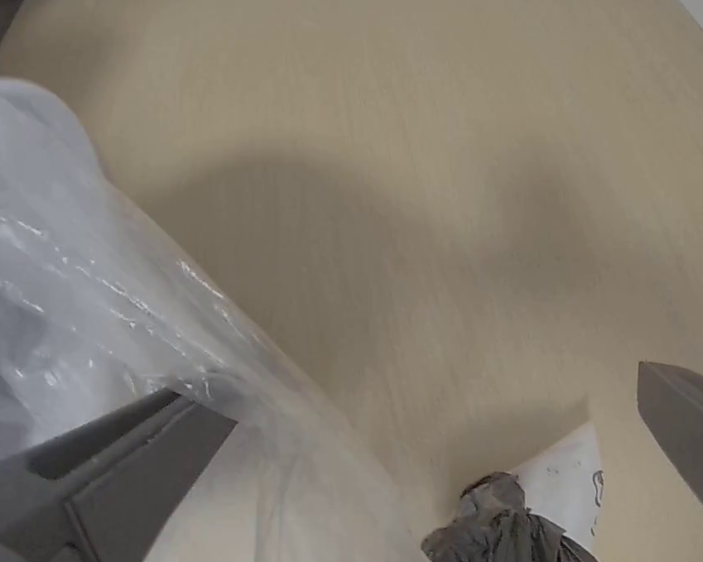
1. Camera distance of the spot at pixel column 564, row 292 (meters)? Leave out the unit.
0.338
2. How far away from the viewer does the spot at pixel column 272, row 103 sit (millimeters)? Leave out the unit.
430
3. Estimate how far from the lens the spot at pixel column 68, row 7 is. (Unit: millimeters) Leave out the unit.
538
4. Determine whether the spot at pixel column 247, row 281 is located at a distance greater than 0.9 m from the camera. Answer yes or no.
No
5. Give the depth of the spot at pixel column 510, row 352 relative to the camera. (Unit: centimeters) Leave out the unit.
33.2
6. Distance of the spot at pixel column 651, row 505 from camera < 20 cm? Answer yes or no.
No
